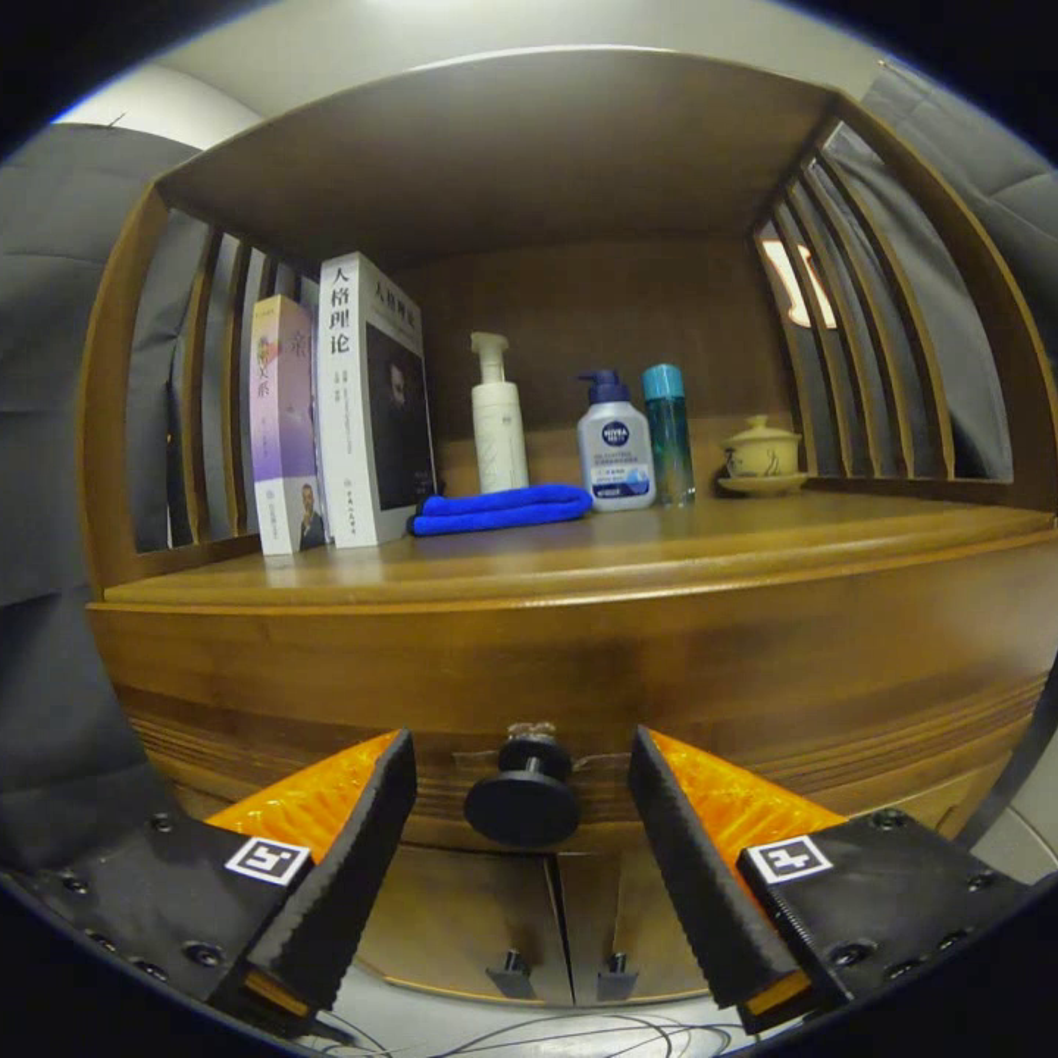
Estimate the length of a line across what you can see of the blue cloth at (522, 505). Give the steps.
Real size: about 12.9 cm
Opposite edges: (415, 517), (591, 499)
Size in pixels = sqrt((591 - 415)^2 + (517 - 499)^2) = 177 px
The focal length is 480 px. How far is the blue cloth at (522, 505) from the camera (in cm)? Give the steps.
Depth = focal length * real size / size in pixels = 480 * 12.9 / 177 = 35.0 cm
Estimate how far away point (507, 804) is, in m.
0.133
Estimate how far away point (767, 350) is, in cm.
44.7
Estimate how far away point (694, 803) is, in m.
0.098
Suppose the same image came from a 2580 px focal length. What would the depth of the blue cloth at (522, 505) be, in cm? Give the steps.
Depth = focal length * real size / size in pixels = 2580 * 12.9 / 177 = 188.0 cm
